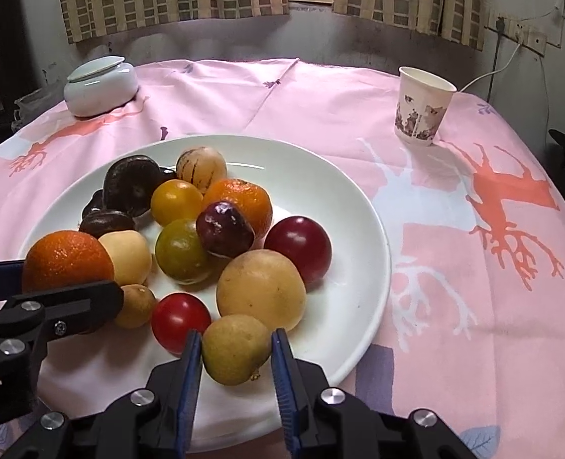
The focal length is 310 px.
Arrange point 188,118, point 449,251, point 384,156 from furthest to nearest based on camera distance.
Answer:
1. point 188,118
2. point 384,156
3. point 449,251

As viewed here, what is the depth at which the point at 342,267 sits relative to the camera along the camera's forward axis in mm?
193

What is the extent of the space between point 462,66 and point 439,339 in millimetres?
1047

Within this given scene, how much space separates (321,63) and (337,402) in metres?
1.096

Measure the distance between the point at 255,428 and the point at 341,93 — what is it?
1.509 feet

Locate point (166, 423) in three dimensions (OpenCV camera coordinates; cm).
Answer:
(-2.9, 5.0, 6.4)

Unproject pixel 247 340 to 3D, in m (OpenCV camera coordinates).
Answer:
(-0.012, 0.040, 0.107)

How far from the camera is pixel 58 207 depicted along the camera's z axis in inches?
8.06

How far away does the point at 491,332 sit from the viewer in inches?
6.56

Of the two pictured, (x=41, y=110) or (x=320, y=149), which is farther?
(x=41, y=110)

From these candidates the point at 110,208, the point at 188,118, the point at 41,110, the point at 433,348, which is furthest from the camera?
the point at 41,110

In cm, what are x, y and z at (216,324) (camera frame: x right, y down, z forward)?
(-2.5, 3.6, 11.2)

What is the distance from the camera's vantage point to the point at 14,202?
0.260 meters

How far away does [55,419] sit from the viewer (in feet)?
0.166

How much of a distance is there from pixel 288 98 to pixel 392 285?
33.0 cm

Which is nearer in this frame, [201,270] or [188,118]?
[201,270]

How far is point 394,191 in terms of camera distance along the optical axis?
10.68 inches

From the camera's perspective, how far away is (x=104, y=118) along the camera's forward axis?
1.330 feet

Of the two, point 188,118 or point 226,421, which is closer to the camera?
point 226,421

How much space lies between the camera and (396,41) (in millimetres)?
844

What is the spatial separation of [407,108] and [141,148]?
0.960ft

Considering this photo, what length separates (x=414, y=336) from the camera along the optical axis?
169mm

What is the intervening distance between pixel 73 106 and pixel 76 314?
0.497 m
